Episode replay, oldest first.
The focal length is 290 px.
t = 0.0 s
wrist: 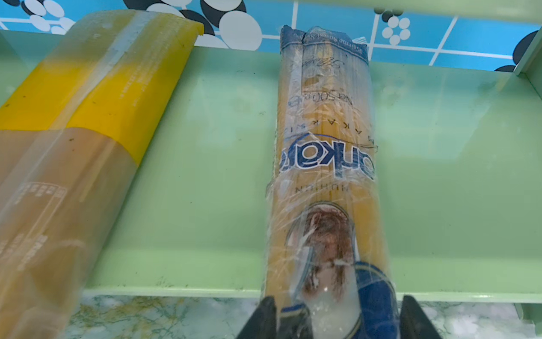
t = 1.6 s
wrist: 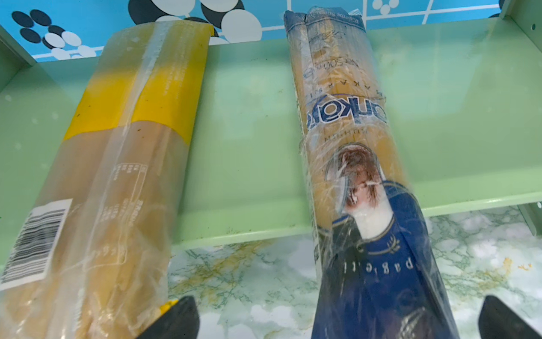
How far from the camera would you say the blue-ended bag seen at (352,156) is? Roughly 6.2 in.
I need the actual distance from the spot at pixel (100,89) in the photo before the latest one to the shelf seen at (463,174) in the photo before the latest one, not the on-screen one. Close to 9.4 in.
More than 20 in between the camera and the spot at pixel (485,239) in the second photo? No
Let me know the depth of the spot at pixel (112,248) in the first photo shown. Looks like 7.0 in.
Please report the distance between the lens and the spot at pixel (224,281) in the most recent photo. Depth: 12.1 in.
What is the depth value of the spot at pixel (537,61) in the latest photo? Around 8.2 in.
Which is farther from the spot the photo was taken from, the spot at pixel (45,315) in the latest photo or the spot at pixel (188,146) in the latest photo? The farther one is the spot at pixel (188,146) in the latest photo.
